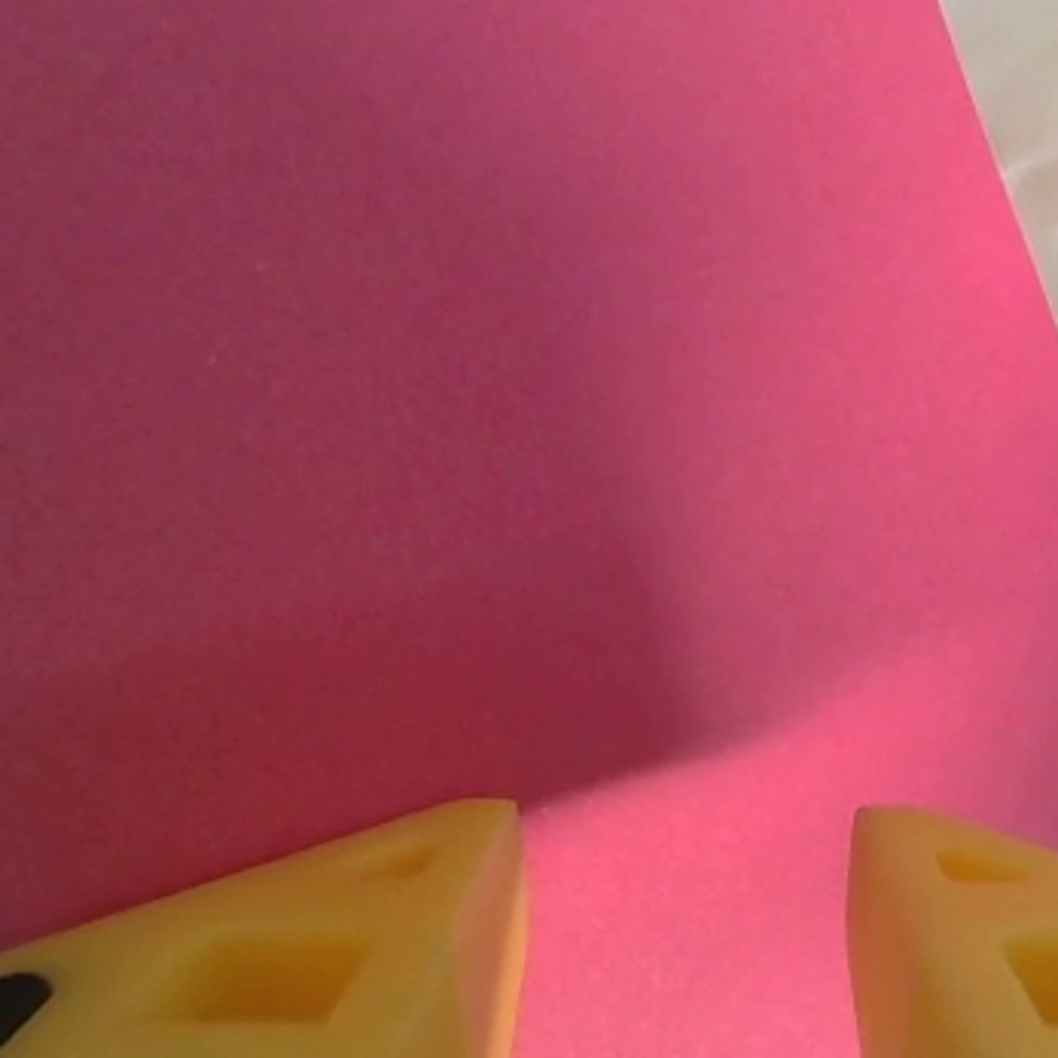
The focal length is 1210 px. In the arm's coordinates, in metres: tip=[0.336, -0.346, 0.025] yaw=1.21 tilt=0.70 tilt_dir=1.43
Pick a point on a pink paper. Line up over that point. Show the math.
Pink paper: at (385, 312)
Spot straight below the gripper: (628, 814)
Offset right in the picture ≈ -0.018 m
Offset up in the picture ≈ 0.045 m
Picture right, in the arm's axes = (cos(yaw), sin(yaw)) = (cos(1.21), sin(1.21)) = (0.353, 0.936)
Picture up, in the arm's axes = (-sin(yaw), cos(yaw)) = (-0.936, 0.353)
Move = offset right · picture right + offset up · picture up = -0.018 · (0.353, 0.936) + 0.045 · (-0.936, 0.353) = (-0.048, -0.001) m
Goal = tip + move = (0.336, -0.346) + (-0.048, -0.001) = (0.288, -0.347) m
Distance to move = √((-0.048)² + (-0.001)²) = 0.048 m
Already lined up (within 0.02 m)? 0.048 ≥ 0.02, so no
